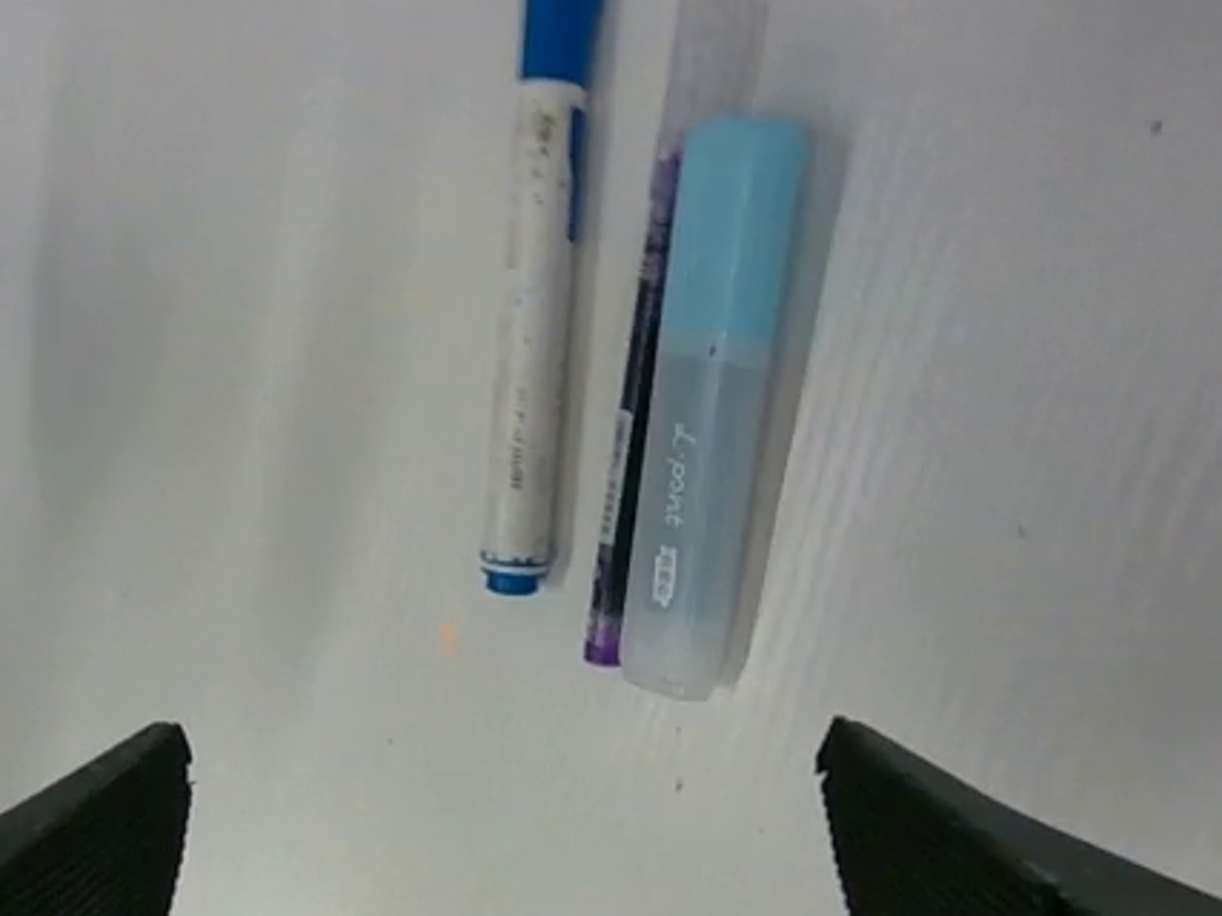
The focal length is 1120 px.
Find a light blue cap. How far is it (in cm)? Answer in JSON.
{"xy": [742, 161], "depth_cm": 21.5}
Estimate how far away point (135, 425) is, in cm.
34.6
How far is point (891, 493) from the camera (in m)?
0.223
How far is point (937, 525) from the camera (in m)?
0.219
